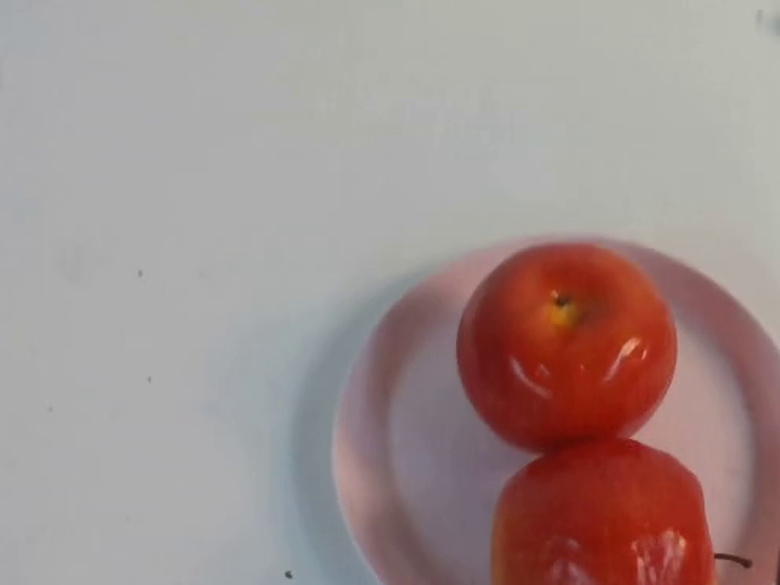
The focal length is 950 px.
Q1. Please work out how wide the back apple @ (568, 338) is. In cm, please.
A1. 7.8 cm

